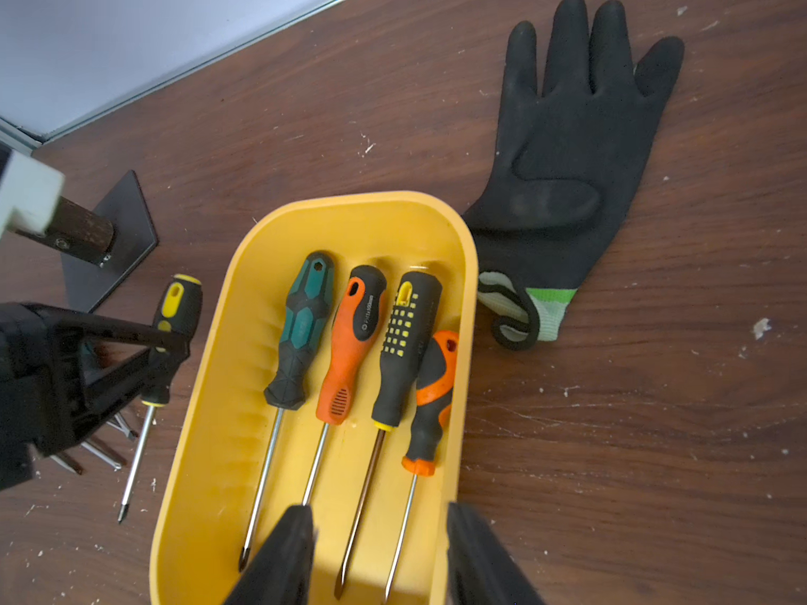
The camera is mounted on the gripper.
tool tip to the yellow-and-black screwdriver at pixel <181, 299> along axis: 0.165 metres.
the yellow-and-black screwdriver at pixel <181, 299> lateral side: Left.
